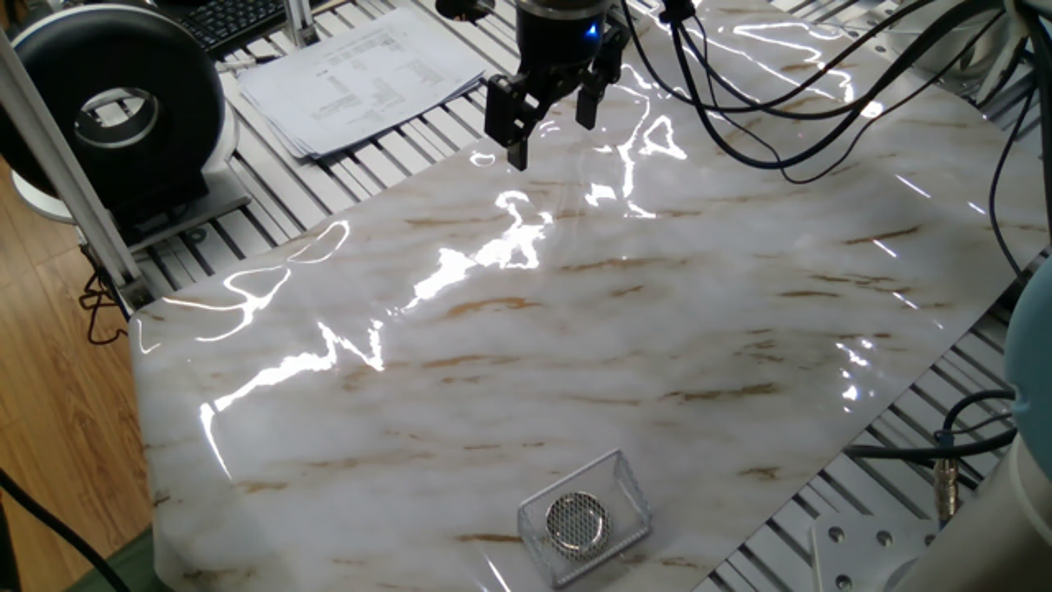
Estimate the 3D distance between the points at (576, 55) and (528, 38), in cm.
4.2
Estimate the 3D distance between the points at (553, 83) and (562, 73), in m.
0.018
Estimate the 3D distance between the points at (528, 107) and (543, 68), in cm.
4.0
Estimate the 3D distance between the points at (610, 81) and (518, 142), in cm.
11.3
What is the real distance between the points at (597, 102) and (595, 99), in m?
0.006
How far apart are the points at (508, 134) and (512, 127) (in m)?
0.006
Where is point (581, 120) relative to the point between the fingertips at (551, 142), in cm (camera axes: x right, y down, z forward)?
3.0, -2.5, 1.8
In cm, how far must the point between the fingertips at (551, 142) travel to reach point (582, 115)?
4.4
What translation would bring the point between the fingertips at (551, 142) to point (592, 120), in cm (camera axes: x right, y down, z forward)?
4.1, -2.2, 0.5
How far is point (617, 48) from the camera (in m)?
0.701
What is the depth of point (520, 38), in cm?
63.8
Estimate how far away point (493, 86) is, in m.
0.646
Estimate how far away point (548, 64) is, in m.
0.651
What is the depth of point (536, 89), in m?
0.662
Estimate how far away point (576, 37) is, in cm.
61.6
